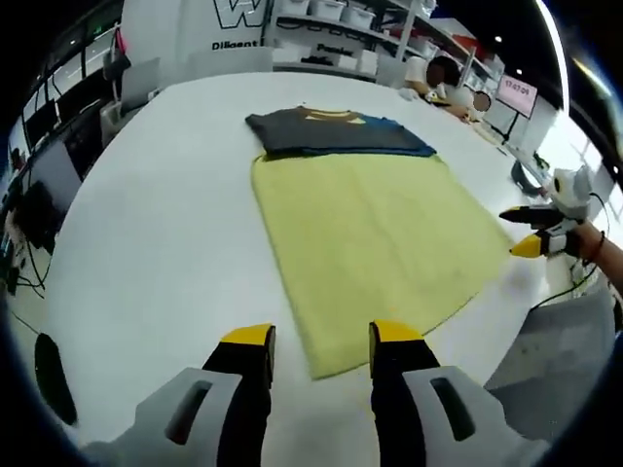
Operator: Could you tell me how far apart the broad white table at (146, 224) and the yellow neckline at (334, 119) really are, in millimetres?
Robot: About 365 mm apart.
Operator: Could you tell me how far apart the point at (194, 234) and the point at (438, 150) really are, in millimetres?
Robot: About 509 mm apart.
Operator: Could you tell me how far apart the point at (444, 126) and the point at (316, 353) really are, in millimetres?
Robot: About 862 mm apart.
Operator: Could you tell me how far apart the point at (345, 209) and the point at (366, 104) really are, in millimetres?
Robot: About 490 mm apart.
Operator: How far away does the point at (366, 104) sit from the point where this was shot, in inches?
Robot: That's 20.5 in.
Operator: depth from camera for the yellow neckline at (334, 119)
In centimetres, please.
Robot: I'd estimate 36.5 cm.
